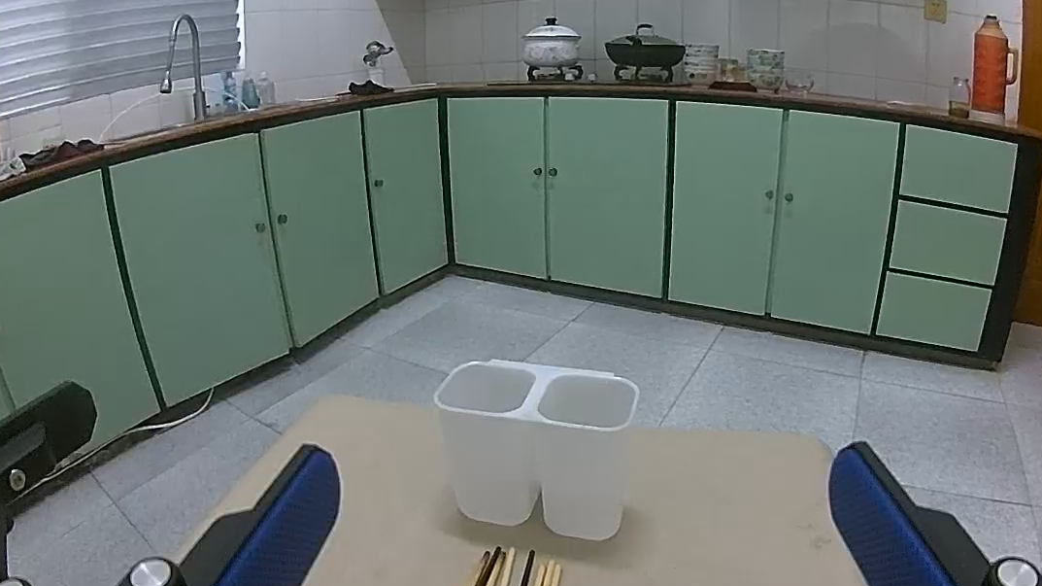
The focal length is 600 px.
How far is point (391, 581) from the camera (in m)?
0.407
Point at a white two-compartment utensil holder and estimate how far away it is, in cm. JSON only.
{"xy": [525, 432], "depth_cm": 42.6}
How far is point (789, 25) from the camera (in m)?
2.025
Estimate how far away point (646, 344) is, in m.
1.872
